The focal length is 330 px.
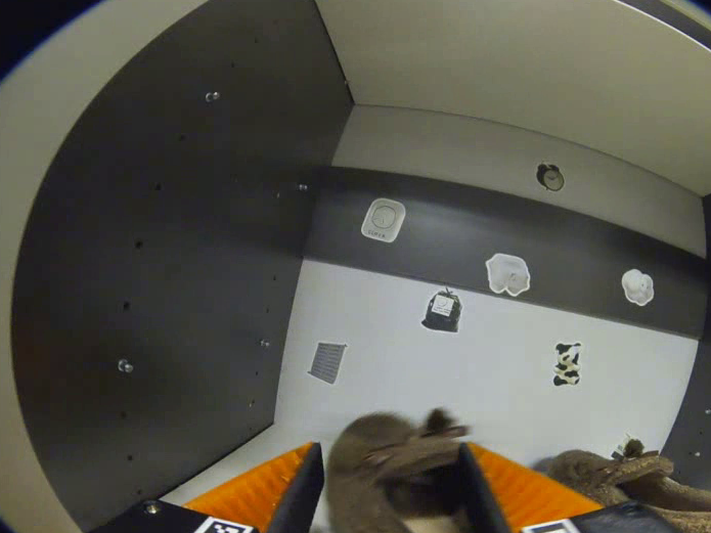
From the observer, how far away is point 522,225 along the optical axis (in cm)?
28.8

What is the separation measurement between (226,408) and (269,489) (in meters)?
0.156

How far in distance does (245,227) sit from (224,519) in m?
0.196

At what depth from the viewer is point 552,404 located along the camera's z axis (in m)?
0.255

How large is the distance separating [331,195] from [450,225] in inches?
4.86

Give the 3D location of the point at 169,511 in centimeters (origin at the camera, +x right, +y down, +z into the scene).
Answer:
(-6.0, 7.8, 5.9)

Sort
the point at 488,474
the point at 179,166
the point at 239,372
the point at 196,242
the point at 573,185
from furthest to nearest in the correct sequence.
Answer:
the point at 573,185, the point at 239,372, the point at 196,242, the point at 179,166, the point at 488,474

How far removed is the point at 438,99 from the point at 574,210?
0.654 feet

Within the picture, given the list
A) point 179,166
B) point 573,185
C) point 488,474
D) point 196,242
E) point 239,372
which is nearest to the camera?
point 488,474

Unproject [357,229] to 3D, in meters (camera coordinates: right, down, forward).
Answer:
(0.001, -0.041, 0.319)

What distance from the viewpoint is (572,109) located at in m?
0.248

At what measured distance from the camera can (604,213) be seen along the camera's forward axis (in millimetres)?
276

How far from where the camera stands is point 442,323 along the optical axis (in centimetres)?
29.0

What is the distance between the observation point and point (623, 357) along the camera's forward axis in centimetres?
24.3

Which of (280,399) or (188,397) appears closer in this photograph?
(188,397)

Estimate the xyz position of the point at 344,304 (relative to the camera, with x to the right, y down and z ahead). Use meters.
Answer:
(-0.011, 0.041, 0.311)

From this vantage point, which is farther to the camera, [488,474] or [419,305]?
[419,305]

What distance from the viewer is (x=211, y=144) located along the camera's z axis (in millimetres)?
162

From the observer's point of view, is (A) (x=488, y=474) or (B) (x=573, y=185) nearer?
(A) (x=488, y=474)

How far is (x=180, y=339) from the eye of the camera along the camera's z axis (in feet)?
0.559

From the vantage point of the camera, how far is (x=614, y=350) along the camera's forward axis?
0.248 meters

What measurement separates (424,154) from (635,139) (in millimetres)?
247

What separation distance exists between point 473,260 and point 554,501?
0.251 metres
